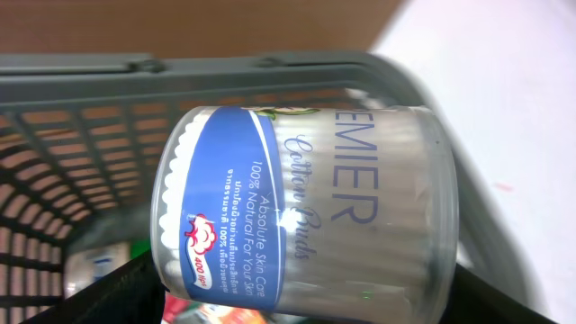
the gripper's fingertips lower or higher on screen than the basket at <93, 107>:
lower
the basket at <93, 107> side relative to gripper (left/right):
left
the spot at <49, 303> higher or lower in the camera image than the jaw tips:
lower
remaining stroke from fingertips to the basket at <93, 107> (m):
0.156
